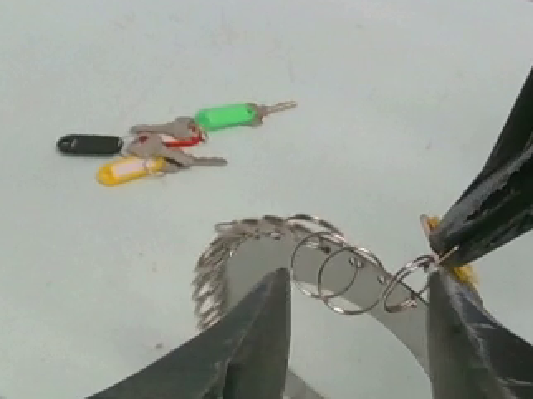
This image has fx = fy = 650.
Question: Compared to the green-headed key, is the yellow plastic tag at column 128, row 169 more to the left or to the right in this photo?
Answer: left

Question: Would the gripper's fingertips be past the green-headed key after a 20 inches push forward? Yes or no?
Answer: yes

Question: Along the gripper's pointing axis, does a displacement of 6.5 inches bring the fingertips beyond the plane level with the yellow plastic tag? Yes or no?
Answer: no

